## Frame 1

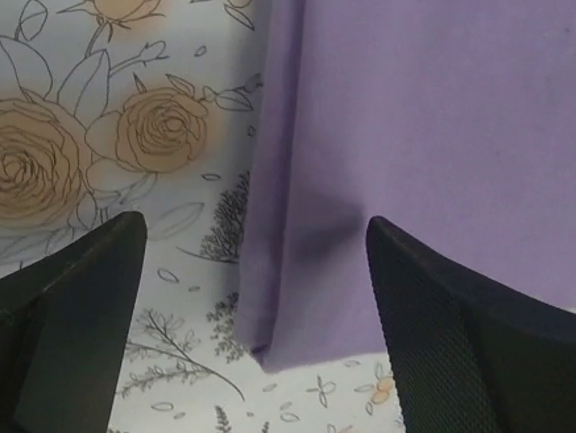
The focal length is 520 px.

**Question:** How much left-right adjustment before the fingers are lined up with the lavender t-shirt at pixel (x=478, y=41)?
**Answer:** 6.6 cm right

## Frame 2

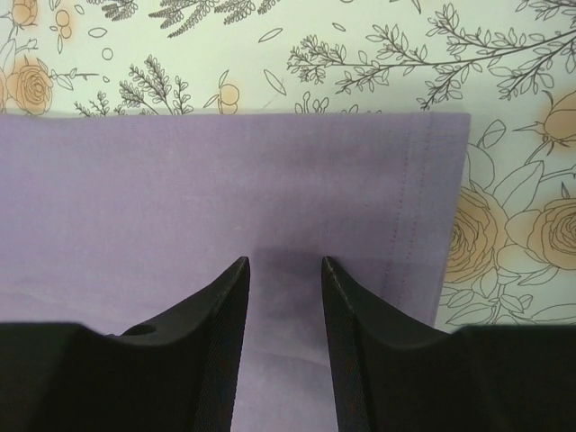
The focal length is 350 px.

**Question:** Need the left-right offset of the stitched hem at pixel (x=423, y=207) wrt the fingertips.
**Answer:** 5.3 cm right

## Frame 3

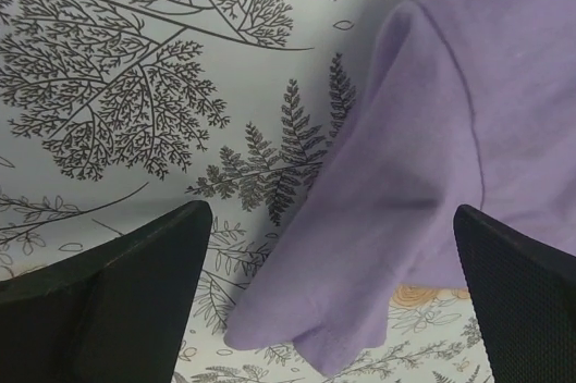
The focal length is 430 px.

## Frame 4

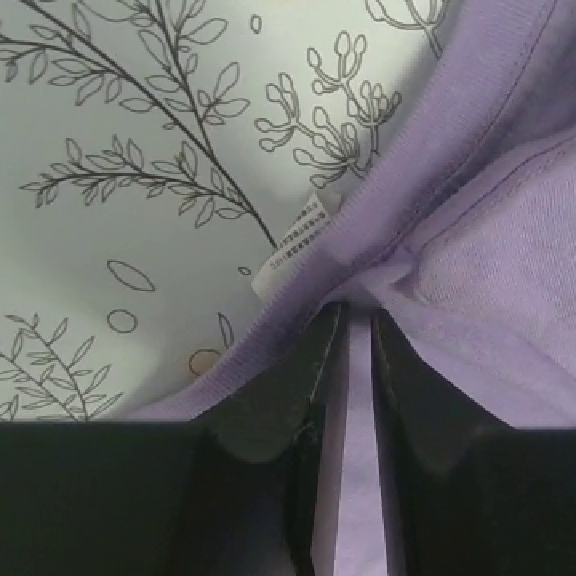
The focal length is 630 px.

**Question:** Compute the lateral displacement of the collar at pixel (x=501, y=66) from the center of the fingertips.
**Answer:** 3.2 cm right

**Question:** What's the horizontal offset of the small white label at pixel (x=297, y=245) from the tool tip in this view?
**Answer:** 1.3 cm left

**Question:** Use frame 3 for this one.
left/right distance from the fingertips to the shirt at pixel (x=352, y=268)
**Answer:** 0.9 cm right

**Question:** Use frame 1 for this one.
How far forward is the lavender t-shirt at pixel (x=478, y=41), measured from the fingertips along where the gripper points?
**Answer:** 4.3 cm

